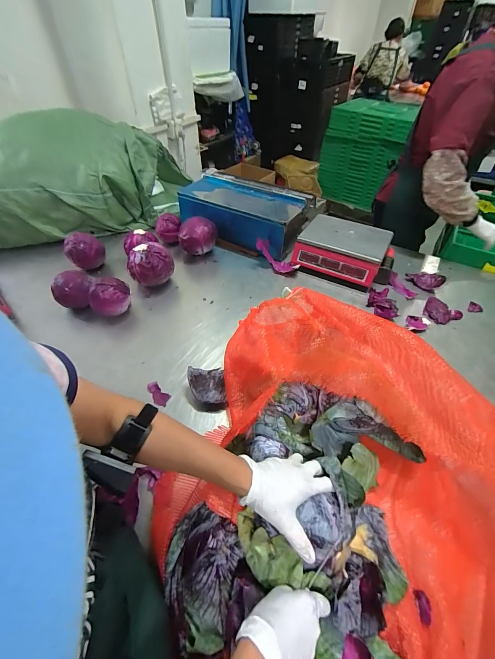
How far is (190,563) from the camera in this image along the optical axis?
0.471 metres

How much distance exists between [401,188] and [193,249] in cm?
88.7

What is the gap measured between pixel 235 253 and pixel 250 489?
2.988 feet

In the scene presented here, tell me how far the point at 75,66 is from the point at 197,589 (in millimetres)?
2056

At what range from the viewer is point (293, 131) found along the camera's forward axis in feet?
8.038

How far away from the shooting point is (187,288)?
3.299ft

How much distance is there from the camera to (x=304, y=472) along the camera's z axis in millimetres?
444

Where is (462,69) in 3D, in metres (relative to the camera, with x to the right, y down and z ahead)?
(0.674, -0.813, 0.909)

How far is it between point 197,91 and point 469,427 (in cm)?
209.3

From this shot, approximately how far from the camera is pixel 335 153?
198.0cm

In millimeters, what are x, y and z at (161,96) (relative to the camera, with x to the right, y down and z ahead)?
(-433, -1174, 1463)

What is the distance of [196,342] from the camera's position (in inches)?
33.57

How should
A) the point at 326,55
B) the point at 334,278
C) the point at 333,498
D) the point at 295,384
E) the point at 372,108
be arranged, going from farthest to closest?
the point at 326,55 → the point at 372,108 → the point at 334,278 → the point at 295,384 → the point at 333,498

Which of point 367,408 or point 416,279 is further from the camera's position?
point 416,279

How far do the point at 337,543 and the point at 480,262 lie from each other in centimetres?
116.0

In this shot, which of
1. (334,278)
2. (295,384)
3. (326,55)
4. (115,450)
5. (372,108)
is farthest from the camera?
(326,55)

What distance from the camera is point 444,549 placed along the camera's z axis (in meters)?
0.522

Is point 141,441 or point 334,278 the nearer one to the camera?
point 141,441

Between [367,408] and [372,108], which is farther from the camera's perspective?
[372,108]

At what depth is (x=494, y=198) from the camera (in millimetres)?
1421

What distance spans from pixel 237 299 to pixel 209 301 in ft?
0.302

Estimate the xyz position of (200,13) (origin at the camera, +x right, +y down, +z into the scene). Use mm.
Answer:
(-264, -1767, 1623)

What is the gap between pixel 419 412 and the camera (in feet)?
1.801
